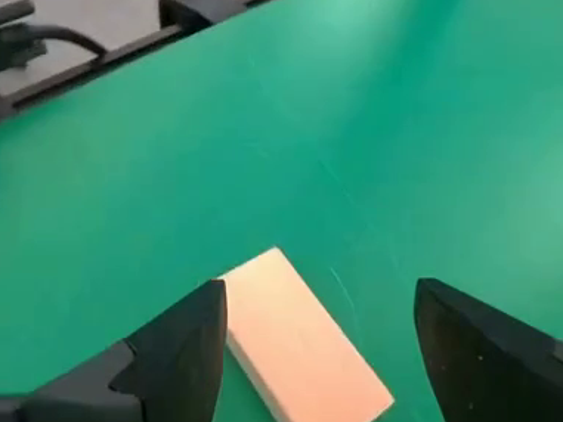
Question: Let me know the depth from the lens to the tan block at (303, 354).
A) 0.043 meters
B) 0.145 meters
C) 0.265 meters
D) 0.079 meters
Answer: B

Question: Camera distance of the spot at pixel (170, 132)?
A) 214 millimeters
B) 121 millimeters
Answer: A

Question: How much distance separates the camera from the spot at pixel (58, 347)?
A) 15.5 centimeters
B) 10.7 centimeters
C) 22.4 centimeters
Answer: A

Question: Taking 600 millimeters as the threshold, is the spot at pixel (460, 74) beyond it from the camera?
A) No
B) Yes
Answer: A

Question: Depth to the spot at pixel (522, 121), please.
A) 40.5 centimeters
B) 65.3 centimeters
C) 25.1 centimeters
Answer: C

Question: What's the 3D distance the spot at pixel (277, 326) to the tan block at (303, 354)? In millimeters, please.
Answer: 12 millimeters

